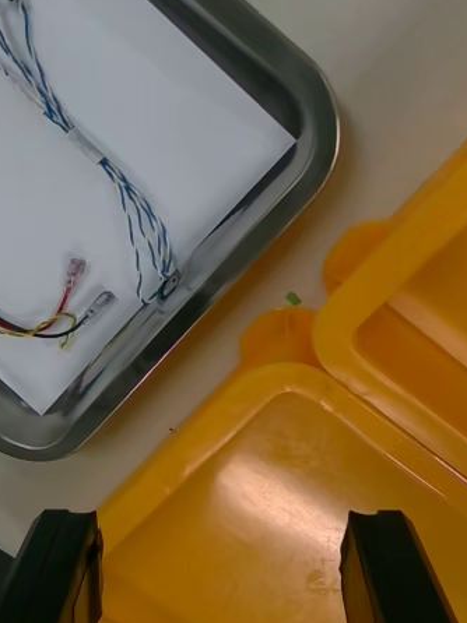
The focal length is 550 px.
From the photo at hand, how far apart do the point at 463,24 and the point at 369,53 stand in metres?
0.039

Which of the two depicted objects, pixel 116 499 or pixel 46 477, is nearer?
pixel 116 499

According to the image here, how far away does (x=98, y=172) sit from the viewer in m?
0.257

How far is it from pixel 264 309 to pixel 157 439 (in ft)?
0.356

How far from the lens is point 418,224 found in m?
0.190

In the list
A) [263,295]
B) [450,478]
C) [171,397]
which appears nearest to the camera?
[450,478]

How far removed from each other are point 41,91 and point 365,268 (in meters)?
0.166

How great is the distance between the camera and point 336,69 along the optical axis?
9.03 inches

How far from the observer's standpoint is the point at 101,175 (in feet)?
0.843

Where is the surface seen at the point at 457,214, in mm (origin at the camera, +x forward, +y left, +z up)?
(186, -76, 33)

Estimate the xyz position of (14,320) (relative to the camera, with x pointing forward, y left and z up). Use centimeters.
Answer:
(30.0, 11.9, -0.5)

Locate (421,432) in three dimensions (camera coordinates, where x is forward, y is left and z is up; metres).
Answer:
(0.229, -0.076, -0.048)

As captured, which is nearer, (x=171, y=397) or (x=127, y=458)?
(x=171, y=397)

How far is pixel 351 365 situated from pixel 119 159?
139 millimetres

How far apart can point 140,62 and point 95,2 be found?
31 mm

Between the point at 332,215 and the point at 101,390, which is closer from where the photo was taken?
the point at 332,215

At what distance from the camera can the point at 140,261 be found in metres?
0.275

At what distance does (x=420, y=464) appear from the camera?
9.35 inches

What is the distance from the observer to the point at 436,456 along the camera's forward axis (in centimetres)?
23.5

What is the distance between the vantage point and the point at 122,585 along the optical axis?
0.391m

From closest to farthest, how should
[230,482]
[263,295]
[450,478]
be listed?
[450,478] → [263,295] → [230,482]

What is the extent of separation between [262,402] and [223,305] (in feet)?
0.236

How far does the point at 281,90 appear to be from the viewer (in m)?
0.218
